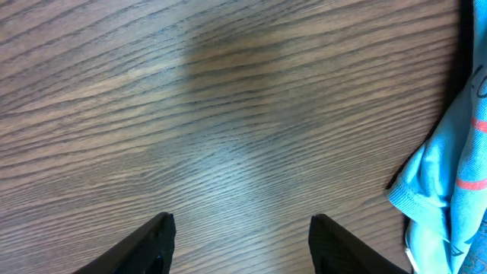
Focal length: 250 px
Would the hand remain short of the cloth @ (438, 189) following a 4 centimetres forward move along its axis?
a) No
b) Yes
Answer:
b) Yes
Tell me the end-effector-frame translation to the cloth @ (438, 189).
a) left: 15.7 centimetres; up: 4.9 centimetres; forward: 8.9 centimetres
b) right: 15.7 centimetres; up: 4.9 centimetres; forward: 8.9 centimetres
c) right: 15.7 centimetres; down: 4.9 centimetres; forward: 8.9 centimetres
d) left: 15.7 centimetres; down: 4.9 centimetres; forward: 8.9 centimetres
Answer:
c) right: 15.7 centimetres; down: 4.9 centimetres; forward: 8.9 centimetres
